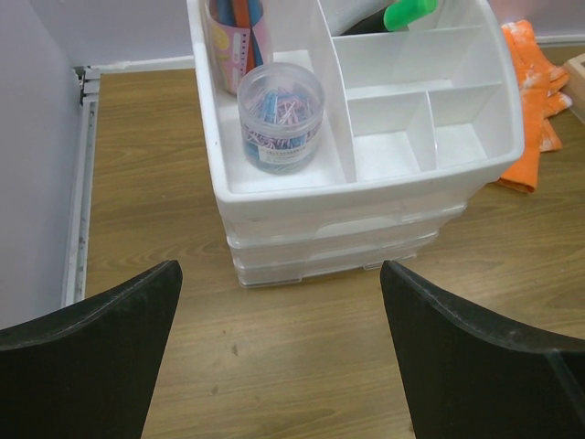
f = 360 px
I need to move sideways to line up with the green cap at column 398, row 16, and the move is 8 cm right.
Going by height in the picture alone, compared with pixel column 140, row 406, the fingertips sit higher.
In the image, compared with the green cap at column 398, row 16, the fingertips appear lower.
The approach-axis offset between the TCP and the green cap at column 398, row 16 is 20 cm.
